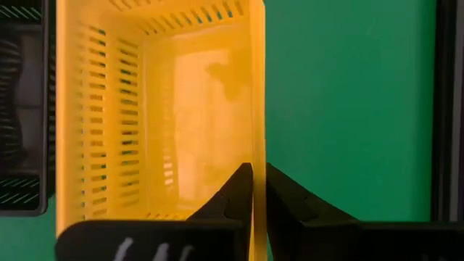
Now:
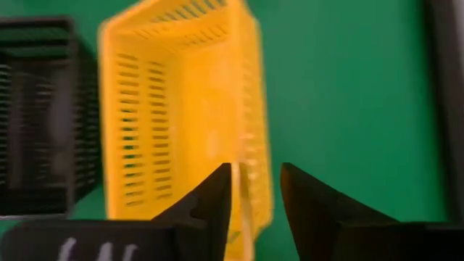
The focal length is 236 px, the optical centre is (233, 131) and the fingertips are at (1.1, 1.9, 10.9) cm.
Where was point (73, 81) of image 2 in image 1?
[44, 53]
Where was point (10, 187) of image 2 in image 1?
out of view
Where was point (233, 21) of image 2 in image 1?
[250, 5]
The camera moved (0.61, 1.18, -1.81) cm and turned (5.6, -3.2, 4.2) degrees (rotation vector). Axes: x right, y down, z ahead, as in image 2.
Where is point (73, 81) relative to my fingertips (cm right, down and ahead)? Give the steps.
In image 1: (44, 53)
Lens distortion: small
Corrected for the turn = (44, 53) rotated by (-5.6, 3.2, -4.2) degrees = (65, 93)
Shift in y = 93 - 81 = 12 px
Pixels from centre = 93 - 131 = -38 px
Depth = (focal length * move down - pixels from centre * move ahead) / shift = (236 * 1.18 - (-38) * (-1.81)) / 12 = (278.48 - 68.78) / 12 = 209.7 / 12 = 17.5 cm
Right of the camera = (x - centre x) * depth / focal length = (73 - 233) * 17.5 / 236 = -11.9 cm
Down from the camera = (y - centre y) * depth / focal length = (81 - 131) * 17.5 / 236 = -3.7 cm
Offset = (right, down, depth) - fingertips = (-11.9, -3.7, 17.5) - (1.1, 1.9, 10.9) = (-13.0, -5.6, 6.6) cm
Between the fingers? no
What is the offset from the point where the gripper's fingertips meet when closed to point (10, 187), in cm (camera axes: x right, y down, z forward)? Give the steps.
In image 1: out of view, so can't triangulate
Estimated depth ≈ 21.9 cm
Right of the camera ≈ -21.0 cm
Down from the camera ≈ 5.2 cm
Offset = (right, down, depth) - fingertips = (-21.0, 5.2, 21.9) - (1.1, 1.9, 10.9) = (-22.1, 3.3, 11.0) cm
Between the fingers? no
